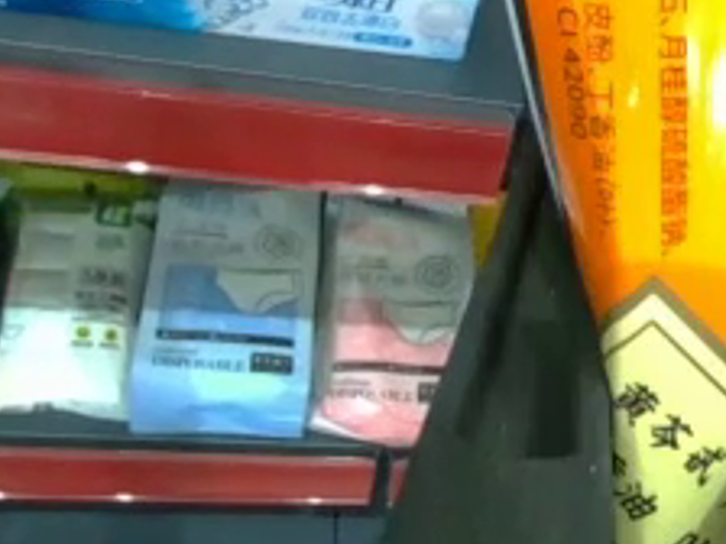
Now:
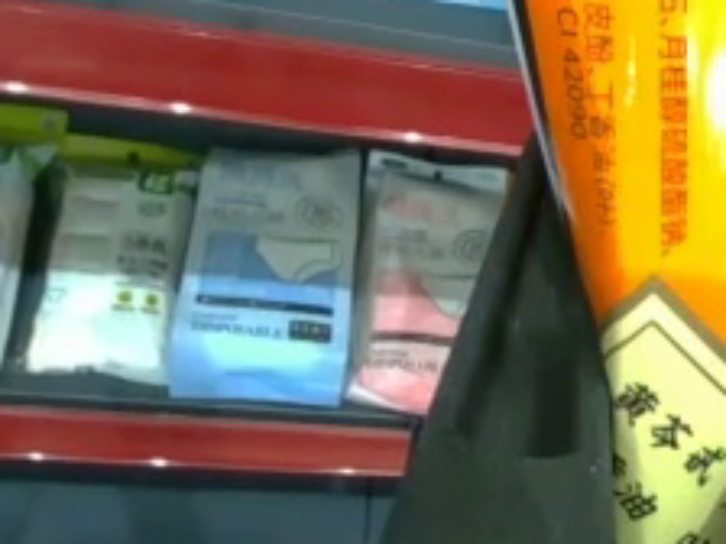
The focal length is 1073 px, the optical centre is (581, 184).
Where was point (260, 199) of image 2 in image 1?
[220, 229]
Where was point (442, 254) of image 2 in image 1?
[403, 280]
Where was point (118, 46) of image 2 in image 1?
[66, 108]
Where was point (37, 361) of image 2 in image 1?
out of view
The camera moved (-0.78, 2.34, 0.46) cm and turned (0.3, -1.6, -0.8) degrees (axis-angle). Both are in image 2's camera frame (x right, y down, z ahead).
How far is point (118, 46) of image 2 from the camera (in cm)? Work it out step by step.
Match in image 1: (66, 108)
Lens distortion: small
Without the rotation = (66, 108) rotated by (-0.3, 1.6, 0.8) degrees = (104, 108)
Disparity in y = 108 - 46 = 62 px
Pixels from centre = 108 - 184 = -76 px
Depth = (focal length * move down - pixels from centre * move ahead) / disparity = (1073 * 2.34 - (-76) * 0.46) / 62 = (2510.82 - (-34.96)) / 62 = 2545.78 / 62 = 41.1 cm
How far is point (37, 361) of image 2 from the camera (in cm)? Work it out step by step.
Match in image 1: out of view, so can't triangulate
Estimated depth: about 72.1 cm
